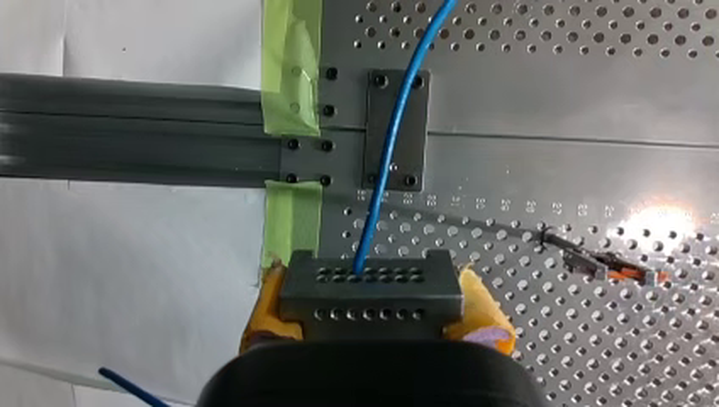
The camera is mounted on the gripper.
depth of the spot at (x=151, y=323): 473 millimeters.
depth at the spot at (x=56, y=358): 500 millimeters.
the spot at (x=328, y=136) depth estimate: 436 millimeters.
camera range to the spot at (x=702, y=289): 406 millimeters.
depth at the spot at (x=668, y=343): 412 millimeters.
